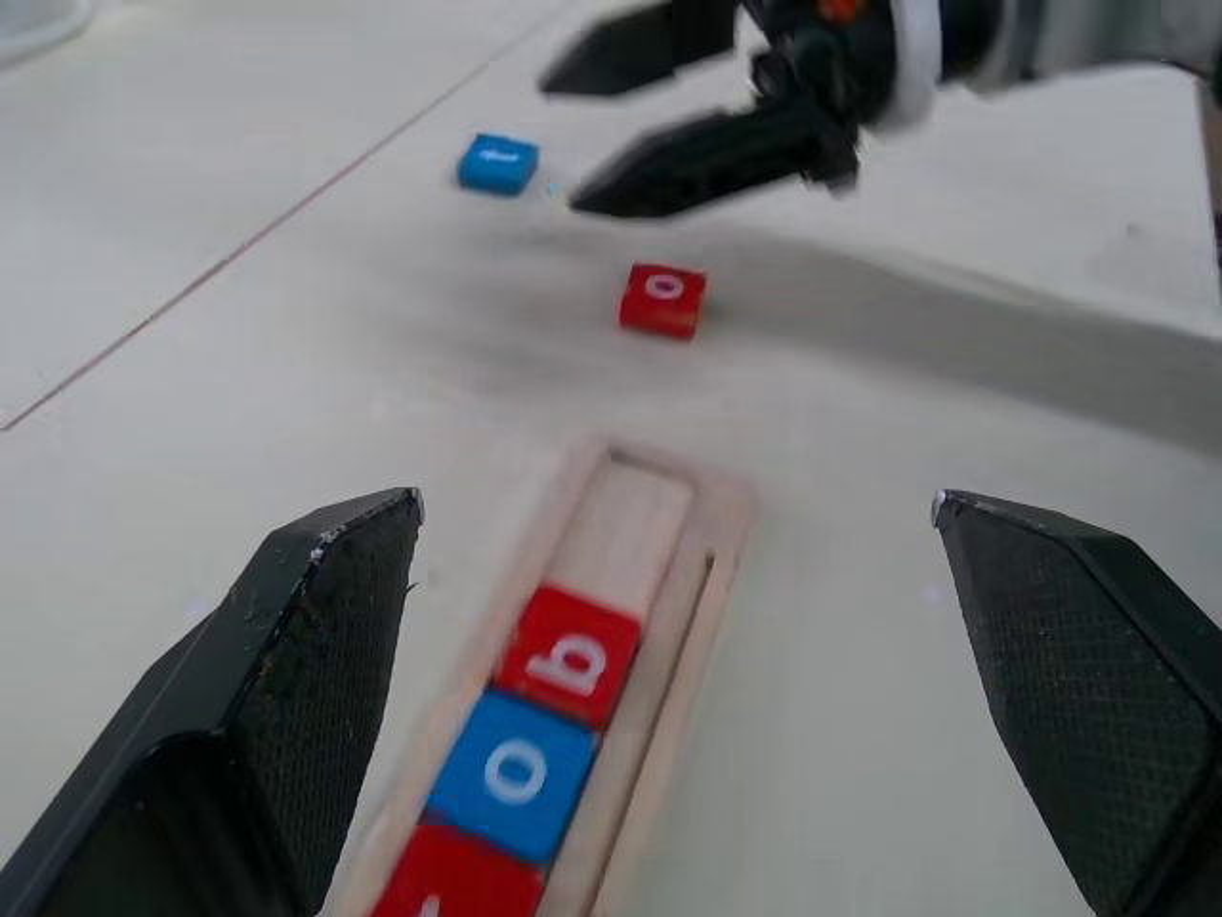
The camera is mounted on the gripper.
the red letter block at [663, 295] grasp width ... 3 cm
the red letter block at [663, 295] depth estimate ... 28 cm
